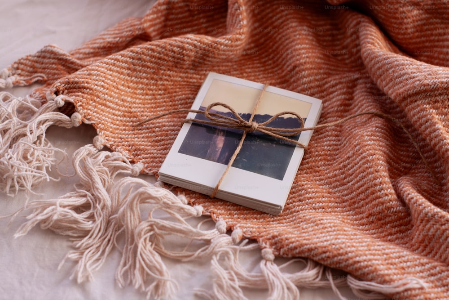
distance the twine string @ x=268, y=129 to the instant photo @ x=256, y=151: 18 mm.
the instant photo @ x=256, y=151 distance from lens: 456 mm.
